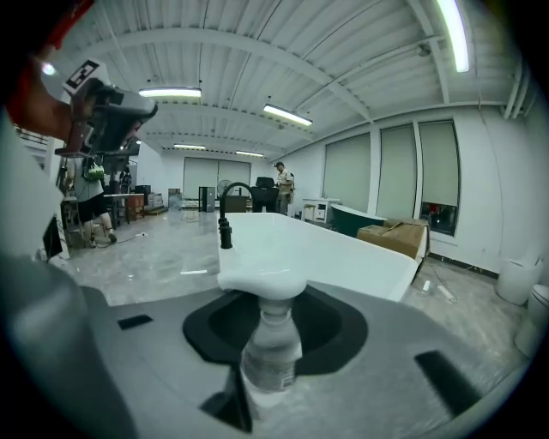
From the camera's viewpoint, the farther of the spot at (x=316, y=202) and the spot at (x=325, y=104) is the spot at (x=316, y=202).
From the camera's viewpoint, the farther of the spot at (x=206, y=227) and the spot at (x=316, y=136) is the spot at (x=316, y=136).
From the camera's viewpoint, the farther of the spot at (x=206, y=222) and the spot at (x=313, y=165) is the spot at (x=313, y=165).
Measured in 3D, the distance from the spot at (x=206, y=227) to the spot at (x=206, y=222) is 0.60 m.
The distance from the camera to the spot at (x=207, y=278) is 1.21 m.
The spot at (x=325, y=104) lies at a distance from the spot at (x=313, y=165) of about 2.18 m.
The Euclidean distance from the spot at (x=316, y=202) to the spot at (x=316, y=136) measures 2.27 m.
